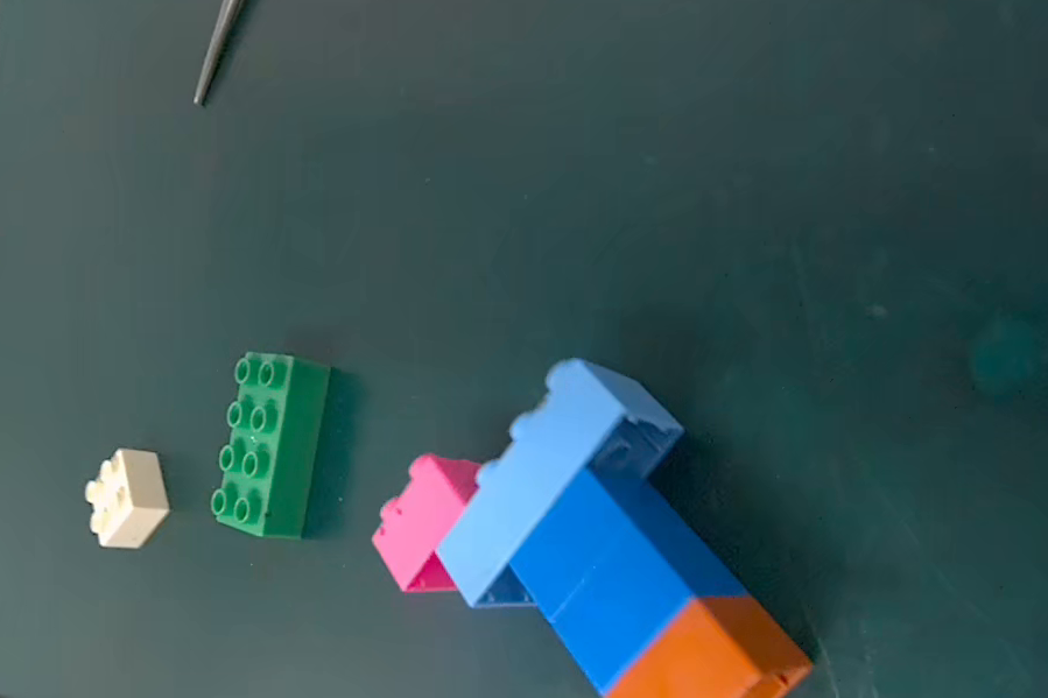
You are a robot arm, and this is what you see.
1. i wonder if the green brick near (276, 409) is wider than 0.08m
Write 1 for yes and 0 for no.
0
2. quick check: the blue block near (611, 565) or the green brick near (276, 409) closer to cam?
the blue block
